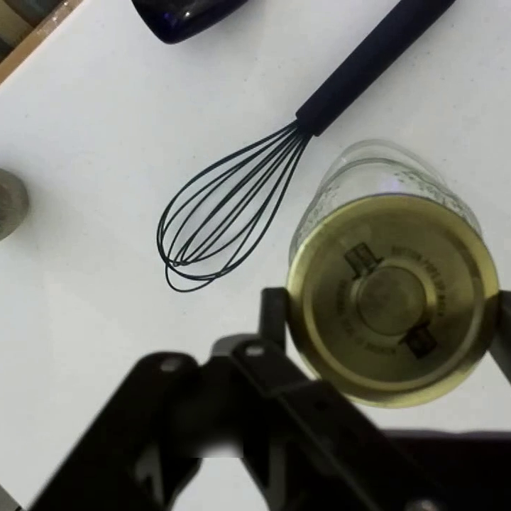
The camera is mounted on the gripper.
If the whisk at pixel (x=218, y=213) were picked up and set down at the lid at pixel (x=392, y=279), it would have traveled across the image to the right.
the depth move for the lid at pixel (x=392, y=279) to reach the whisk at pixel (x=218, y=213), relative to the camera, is farther
